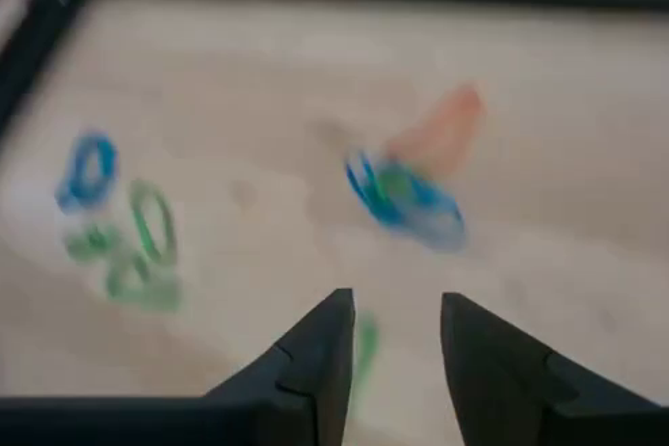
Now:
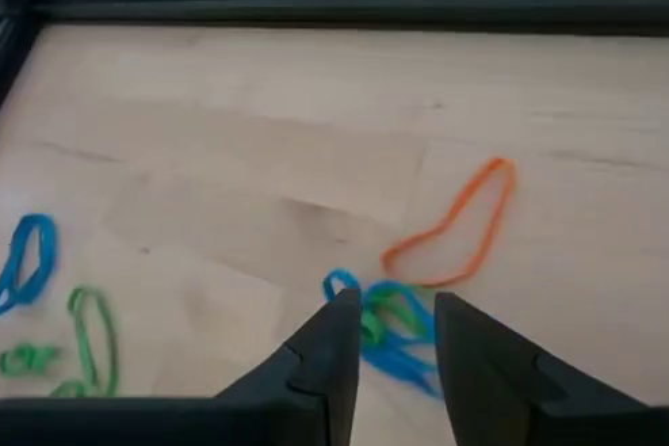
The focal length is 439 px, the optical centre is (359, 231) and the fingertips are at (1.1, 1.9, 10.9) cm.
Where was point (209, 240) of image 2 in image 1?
[248, 147]
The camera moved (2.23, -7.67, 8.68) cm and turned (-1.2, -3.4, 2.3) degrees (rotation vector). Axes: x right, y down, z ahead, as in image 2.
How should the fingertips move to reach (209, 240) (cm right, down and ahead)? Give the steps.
Same point in image 1: (248, 147)
Lens distortion: small
With the camera's turn undone = (248, 147) rotated by (1.2, 3.4, -2.3) degrees = (272, 143)
Parallax in y = 143 - 240 = -97 px
Pixels from centre = 143 - 231 = -88 px
Depth = (focal length * move down - pixels from centre * move ahead) / parallax = (439 * (-7.67) - (-88) * 8.68) / (-97) = (-3367.13 - (-763.84)) / (-97) = -2603.29 / (-97) = 26.8 cm
Right of the camera = (x - centre x) * depth / focal length = (209 - 359) * 26.8 / 439 = -9.2 cm
Down from the camera = (y - centre y) * depth / focal length = (240 - 231) * 26.8 / 439 = 0.5 cm
Offset = (right, down, depth) - fingertips = (-9.2, 0.5, 26.8) - (1.1, 1.9, 10.9) = (-10.3, -1.4, 15.9) cm
Between the fingers? no
